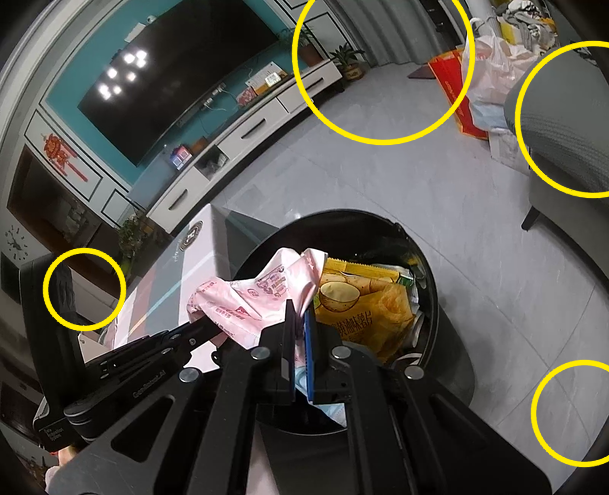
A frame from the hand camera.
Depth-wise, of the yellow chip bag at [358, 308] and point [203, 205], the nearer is the yellow chip bag at [358, 308].
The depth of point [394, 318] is 20 cm.
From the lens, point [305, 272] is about 13 cm away.
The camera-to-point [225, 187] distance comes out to 182 cm.
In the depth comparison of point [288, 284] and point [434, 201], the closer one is point [288, 284].
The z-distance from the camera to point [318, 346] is 9 cm.
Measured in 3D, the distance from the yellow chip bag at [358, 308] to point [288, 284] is 9 cm.
